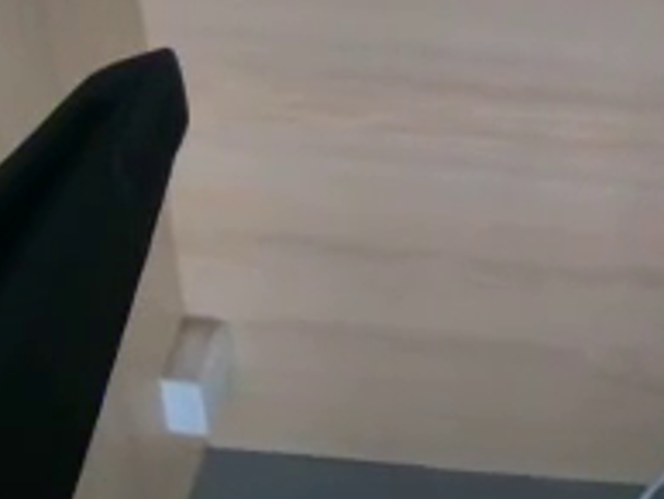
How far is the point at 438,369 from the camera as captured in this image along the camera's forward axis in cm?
117.2

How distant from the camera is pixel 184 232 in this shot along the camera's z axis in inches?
43.12

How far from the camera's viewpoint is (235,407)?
1280 mm

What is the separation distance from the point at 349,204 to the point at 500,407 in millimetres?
317

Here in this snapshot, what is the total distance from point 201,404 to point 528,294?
1.140ft

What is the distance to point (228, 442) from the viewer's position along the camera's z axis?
1.319 m

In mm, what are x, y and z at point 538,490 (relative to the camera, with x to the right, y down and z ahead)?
(222, 259, 1218)

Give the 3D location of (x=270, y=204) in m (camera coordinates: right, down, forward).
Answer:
(-0.055, -0.042, 1.044)

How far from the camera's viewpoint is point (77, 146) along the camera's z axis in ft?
0.375

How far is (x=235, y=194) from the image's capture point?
104.4 cm

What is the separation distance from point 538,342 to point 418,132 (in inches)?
11.23

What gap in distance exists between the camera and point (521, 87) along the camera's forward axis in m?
0.894

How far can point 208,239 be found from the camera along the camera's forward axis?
109.3 centimetres

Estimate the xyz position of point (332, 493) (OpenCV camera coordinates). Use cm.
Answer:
(0.3, 26.0, 125.2)

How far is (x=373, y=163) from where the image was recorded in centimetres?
98.5
